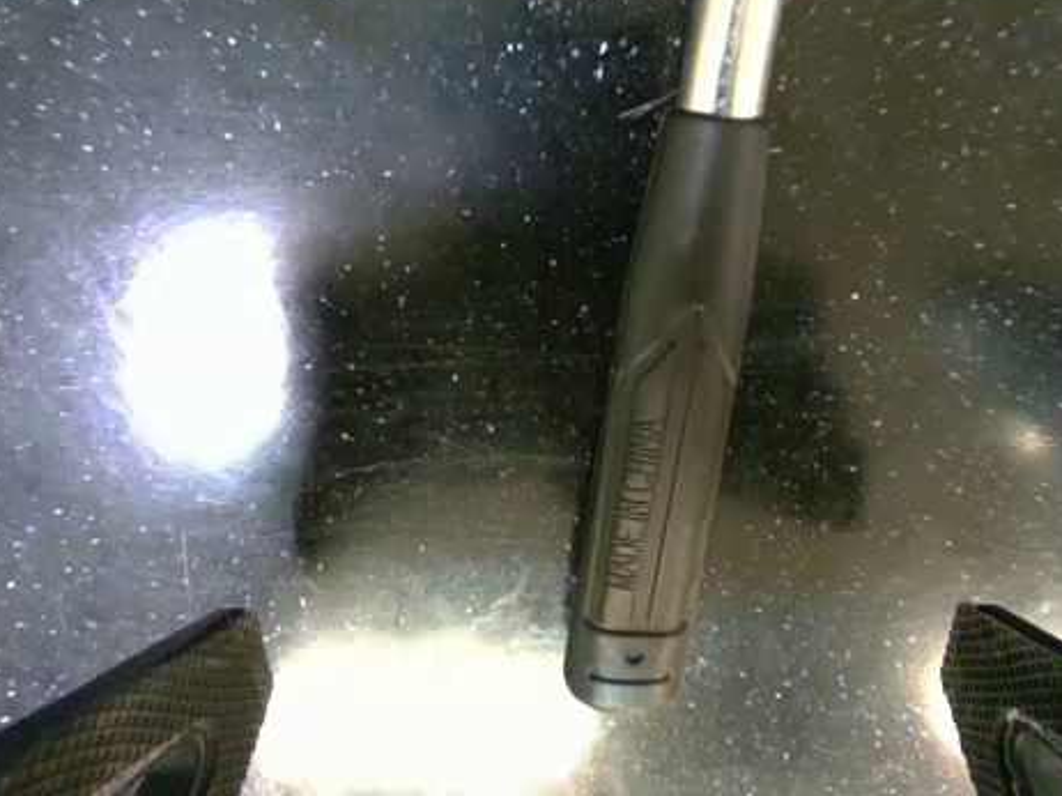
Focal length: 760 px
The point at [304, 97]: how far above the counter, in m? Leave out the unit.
0.000

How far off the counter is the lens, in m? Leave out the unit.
0.098

